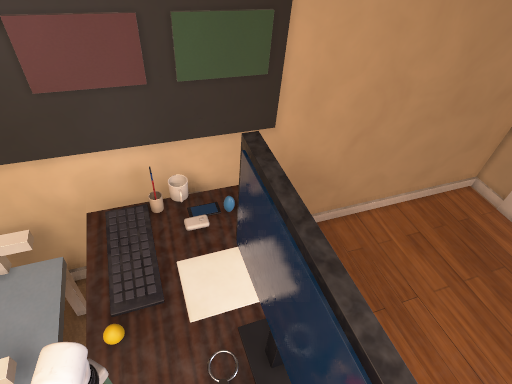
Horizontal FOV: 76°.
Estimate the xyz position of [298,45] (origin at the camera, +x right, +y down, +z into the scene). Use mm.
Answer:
(194, -669, 1503)

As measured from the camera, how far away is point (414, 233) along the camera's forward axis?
8.255ft

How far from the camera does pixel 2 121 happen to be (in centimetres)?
123.4

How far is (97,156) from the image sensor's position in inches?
60.42

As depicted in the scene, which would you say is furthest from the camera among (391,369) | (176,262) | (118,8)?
(176,262)

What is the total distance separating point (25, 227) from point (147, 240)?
31.00 inches

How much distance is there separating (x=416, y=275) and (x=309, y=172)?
1.026 metres

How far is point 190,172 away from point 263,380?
3.628 ft

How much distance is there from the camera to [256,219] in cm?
87.1

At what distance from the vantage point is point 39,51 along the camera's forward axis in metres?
1.111

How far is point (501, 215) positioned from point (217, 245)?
2.584 m

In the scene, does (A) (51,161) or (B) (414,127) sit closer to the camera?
(A) (51,161)

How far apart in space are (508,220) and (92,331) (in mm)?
3077

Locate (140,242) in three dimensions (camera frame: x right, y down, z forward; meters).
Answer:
(-0.472, 0.206, 1.344)

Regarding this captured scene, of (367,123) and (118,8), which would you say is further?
(367,123)

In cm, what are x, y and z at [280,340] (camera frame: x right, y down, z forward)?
(6.5, 39.2, 86.9)

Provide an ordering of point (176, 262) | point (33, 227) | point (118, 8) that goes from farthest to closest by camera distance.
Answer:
1. point (33, 227)
2. point (176, 262)
3. point (118, 8)

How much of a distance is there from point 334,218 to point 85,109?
1.878 metres

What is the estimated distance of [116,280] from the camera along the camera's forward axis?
3.953ft

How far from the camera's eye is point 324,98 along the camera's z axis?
1763mm

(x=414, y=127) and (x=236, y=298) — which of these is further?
(x=414, y=127)

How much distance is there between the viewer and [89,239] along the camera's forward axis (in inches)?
53.41

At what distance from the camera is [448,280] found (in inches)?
87.87
